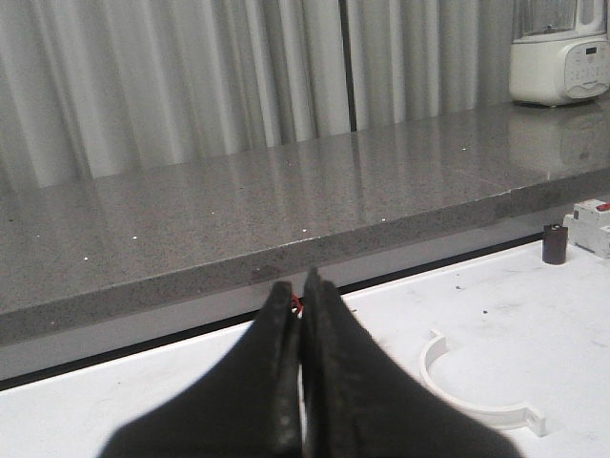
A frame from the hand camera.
How much extra depth does the spot at (436, 75) have over the spot at (92, 152) in centimeters? Roughly is fine.
=> around 20 centimeters
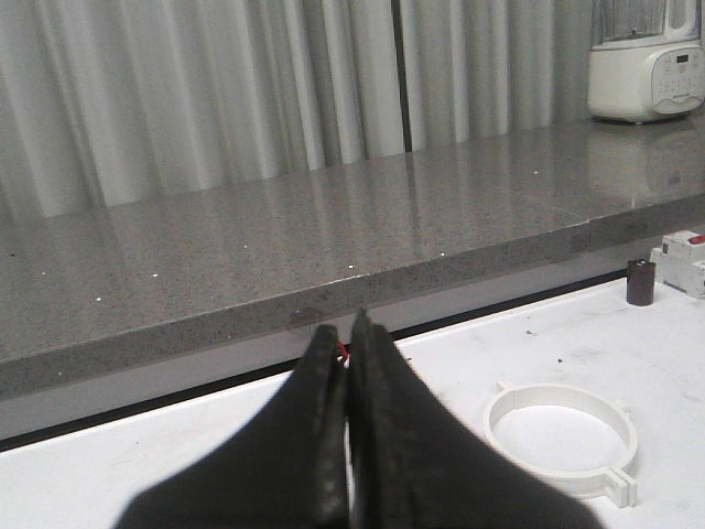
How much extra depth does the spot at (575, 126) have over the spot at (118, 159) in centimeters? Roughly is fine.
=> around 21 centimeters
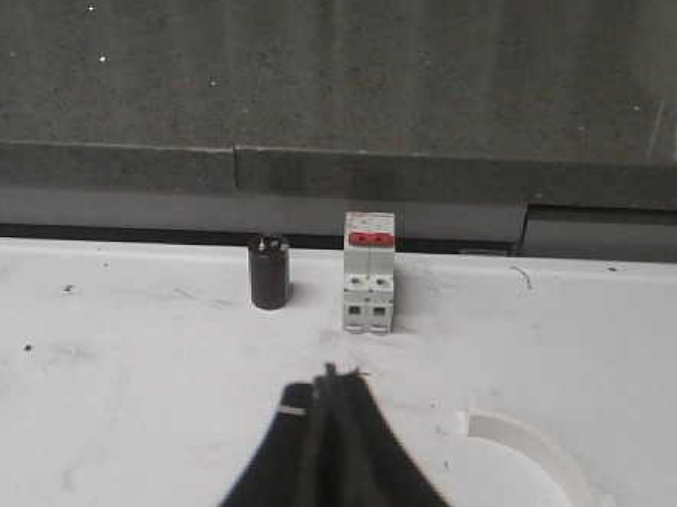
How much extra depth does the spot at (501, 279) have over the spot at (91, 449) in centimeters? Roughly is fine.
=> around 13 centimeters
